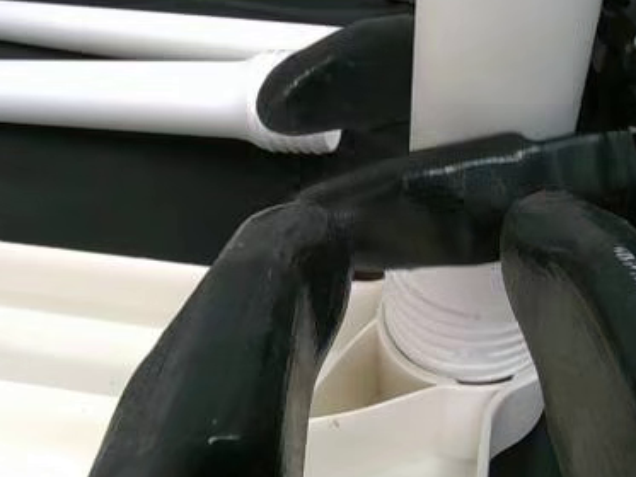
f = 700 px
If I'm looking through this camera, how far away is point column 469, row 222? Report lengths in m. Close to 0.130 m.
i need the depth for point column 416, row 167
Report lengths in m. 0.130 m, roughly.
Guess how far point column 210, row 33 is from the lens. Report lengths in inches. 17.5 in from the camera.
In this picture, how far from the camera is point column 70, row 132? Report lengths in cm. It's roughly 40.2 cm from the lens.
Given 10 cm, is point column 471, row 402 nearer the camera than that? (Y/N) N
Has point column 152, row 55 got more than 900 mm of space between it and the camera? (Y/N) N
